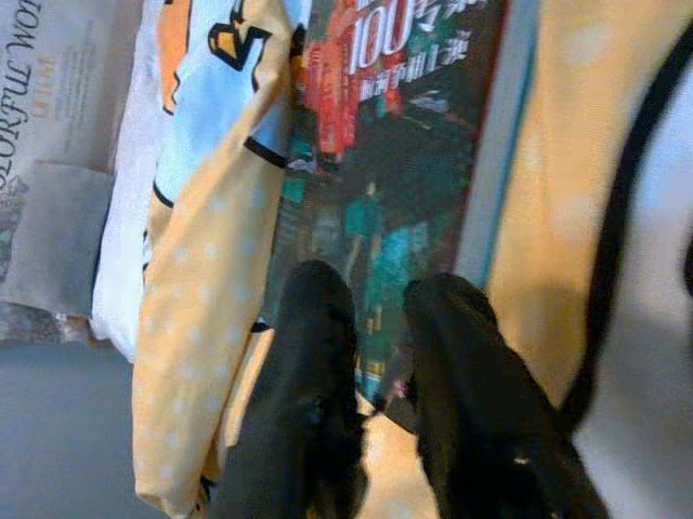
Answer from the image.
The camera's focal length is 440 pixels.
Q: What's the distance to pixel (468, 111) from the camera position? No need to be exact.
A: Roughly 0.13 metres.
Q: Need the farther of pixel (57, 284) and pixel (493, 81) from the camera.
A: Pixel (57, 284) lies farther out.
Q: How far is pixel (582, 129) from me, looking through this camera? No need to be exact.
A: Roughly 0.10 metres from the viewpoint.
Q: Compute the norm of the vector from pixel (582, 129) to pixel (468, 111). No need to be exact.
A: Around 0.04 metres.
